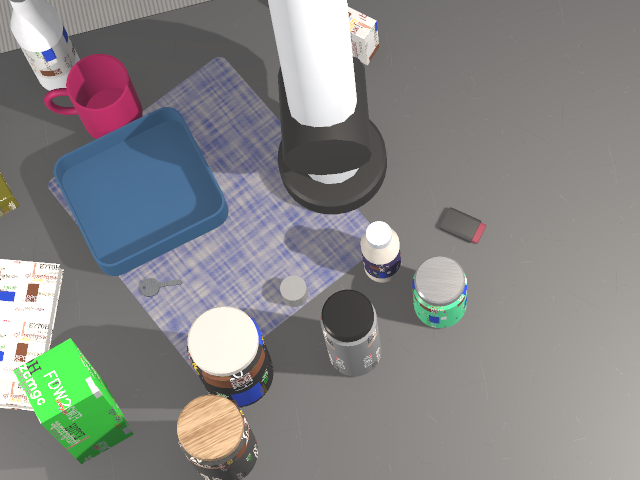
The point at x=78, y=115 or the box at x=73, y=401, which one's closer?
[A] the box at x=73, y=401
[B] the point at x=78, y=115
[A]
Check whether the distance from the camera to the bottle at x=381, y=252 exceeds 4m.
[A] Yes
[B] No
[B]
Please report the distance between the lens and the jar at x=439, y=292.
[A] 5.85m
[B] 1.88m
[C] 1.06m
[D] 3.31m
[B]
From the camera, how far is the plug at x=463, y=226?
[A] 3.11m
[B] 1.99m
[B]
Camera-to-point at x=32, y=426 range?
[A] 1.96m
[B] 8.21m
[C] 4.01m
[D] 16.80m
[A]
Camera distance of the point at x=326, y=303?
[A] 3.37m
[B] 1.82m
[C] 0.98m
[B]
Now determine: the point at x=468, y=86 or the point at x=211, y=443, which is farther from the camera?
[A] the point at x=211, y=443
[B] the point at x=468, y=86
[B]
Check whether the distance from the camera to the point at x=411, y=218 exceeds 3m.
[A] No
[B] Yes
[A]
